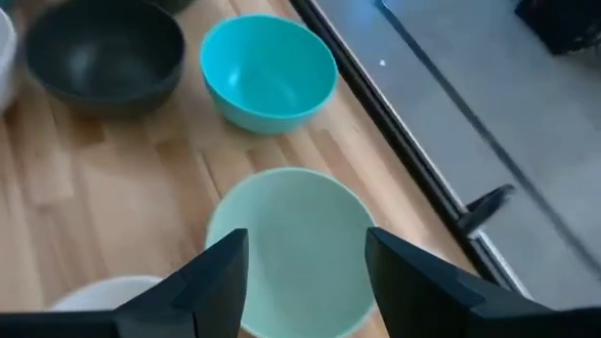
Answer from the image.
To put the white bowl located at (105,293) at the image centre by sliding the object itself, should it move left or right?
Right

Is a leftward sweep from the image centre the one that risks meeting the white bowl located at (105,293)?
Yes

